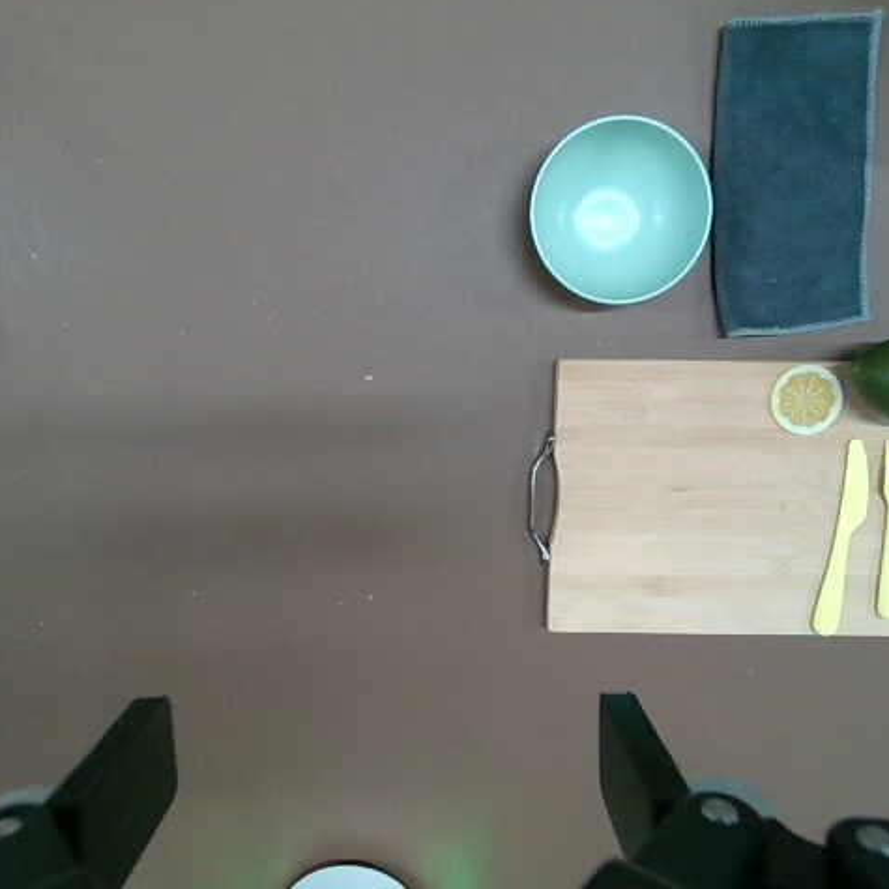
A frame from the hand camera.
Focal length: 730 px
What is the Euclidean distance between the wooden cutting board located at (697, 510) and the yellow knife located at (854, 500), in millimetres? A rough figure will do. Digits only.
132
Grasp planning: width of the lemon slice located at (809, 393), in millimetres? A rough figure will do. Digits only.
58
